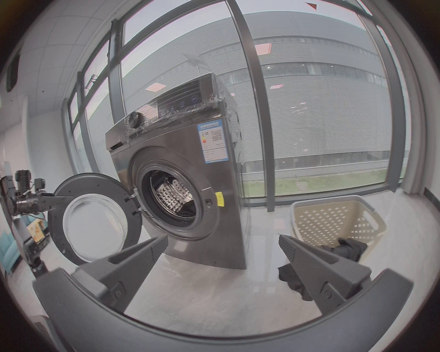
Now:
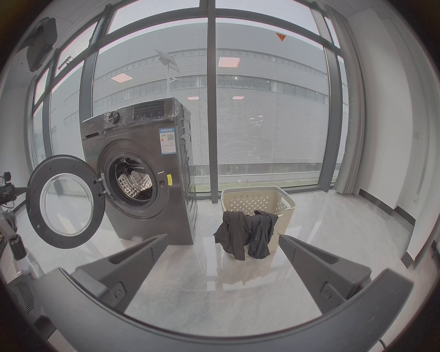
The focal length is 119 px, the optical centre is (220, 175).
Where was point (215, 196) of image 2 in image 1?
[271, 202]
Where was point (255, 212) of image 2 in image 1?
[340, 240]
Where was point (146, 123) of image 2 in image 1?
[176, 119]
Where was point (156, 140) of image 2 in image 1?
[196, 142]
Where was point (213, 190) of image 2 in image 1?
[269, 195]
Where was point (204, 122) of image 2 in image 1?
[252, 114]
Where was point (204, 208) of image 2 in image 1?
[258, 218]
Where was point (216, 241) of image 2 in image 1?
[282, 277]
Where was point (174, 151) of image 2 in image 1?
[224, 158]
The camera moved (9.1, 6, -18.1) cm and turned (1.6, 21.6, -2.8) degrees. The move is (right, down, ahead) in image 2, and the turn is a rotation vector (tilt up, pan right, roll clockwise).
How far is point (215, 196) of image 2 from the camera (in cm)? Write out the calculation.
In image 1: (271, 202)
Lens distortion: small
With the camera's turn undone = (271, 202) rotated by (-1.6, -21.6, 2.8) degrees = (222, 204)
Disparity in y = 204 − 196 = 8 px, too small to triangulate
Estimated depth ≈ 116.6 cm
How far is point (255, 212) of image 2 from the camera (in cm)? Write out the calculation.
In image 1: (340, 240)
Lens distortion: too large to triangulate
Estimated depth ≈ 54.8 cm
